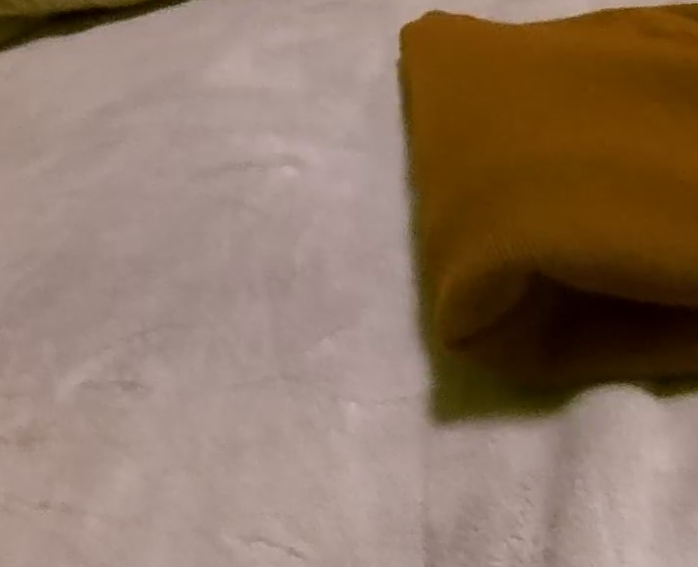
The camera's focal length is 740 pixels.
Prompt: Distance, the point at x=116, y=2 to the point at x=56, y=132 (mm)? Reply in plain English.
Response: The distance from the point at x=116, y=2 to the point at x=56, y=132 is 184 mm.

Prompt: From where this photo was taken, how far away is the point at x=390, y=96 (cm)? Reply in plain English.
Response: From where the picture was taken, the point at x=390, y=96 is about 40.8 cm away.

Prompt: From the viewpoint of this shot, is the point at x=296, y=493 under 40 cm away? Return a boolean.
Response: True

